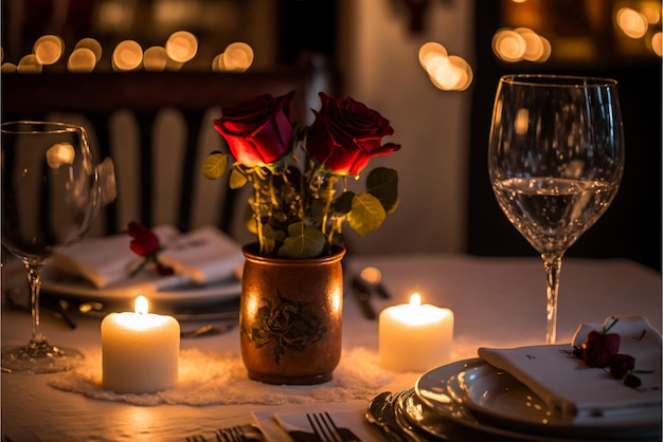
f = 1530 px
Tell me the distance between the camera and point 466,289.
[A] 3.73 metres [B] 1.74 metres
B
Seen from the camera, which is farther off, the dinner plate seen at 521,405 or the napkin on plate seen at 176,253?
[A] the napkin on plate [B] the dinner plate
A
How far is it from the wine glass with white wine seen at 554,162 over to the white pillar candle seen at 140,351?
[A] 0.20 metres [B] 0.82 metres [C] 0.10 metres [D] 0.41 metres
D
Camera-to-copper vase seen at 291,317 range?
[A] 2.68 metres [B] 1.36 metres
B
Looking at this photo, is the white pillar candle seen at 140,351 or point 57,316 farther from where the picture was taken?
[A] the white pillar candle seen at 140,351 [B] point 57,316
B
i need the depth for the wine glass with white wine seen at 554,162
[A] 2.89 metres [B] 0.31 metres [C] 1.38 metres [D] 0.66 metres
C
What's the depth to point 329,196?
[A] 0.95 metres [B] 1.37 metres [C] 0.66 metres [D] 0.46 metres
B
